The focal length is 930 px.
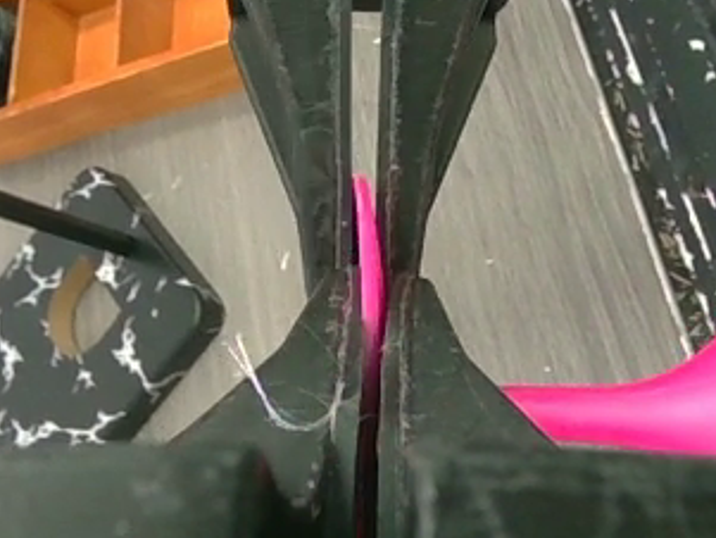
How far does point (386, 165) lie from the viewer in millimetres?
153

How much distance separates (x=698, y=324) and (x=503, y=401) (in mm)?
298

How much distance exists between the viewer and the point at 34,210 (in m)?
0.452

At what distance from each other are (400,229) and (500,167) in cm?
28.3

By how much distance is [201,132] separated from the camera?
531 millimetres

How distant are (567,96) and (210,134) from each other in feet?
0.685

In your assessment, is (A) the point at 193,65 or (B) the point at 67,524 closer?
(B) the point at 67,524

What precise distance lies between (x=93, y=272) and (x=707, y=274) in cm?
32.6

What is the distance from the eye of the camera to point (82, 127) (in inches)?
22.29

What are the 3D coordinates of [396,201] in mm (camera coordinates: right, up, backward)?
(6, 11, -152)

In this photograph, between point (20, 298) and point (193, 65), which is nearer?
point (193, 65)

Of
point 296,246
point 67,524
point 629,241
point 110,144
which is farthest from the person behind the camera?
point 110,144

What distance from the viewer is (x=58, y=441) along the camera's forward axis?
1.657ft

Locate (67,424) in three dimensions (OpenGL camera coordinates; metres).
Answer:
(-0.153, -0.081, -0.504)

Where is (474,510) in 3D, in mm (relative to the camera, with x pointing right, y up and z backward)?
(4, -9, -37)

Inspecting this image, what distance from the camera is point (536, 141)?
1.381 feet

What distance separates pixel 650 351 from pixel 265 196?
21.7 cm

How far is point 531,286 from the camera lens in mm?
407

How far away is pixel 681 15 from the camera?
397 mm

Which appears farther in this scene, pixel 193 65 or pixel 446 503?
pixel 193 65

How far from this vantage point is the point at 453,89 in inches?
5.82

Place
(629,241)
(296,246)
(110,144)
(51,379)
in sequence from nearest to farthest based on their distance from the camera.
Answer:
(629,241) < (296,246) < (51,379) < (110,144)
